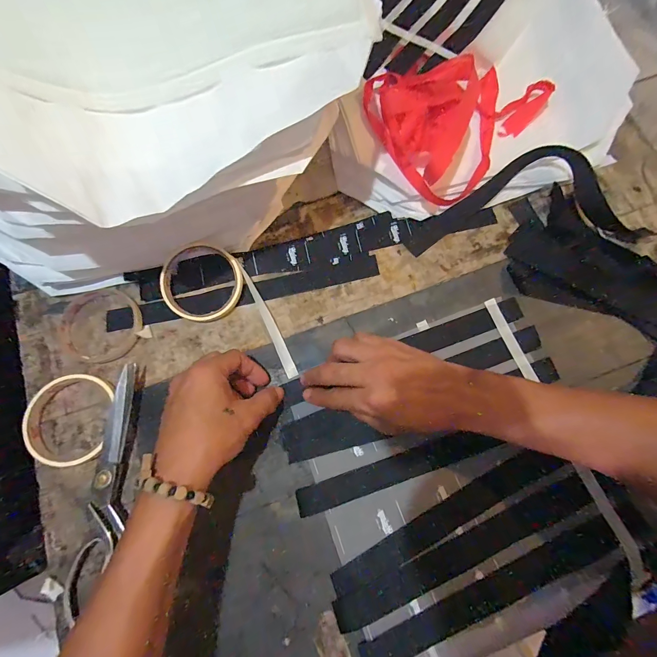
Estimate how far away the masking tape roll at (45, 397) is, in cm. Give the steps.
Opposite edges: (67, 374), (67, 468)
True size ≈ 9.5 cm
Size in pixels = 468 - 374 = 94 px
Focal length ≈ 330 px
Depth = focal length * true size / size in pixels = 330 * 9.5 / 94 = 33.4 cm
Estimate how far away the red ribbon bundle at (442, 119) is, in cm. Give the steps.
Opposite edges: (548, 80), (437, 207)
True size ≈ 19.6 cm
Size in pixels = sqrt((548 - 437)^2 + (207 - 80)^2) = 169 px
Depth = focal length * true size / size in pixels = 330 * 19.6 / 169 = 38.3 cm
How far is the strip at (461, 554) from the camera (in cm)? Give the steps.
Opposite edges: (337, 620), (584, 487)
True size ≈ 25.6 cm
Size in pixels = sqrt((584 - 337)^2 + (620 - 487)^2) = 281 px
Depth = focal length * true size / size in pixels = 330 * 25.6 / 281 = 30.1 cm
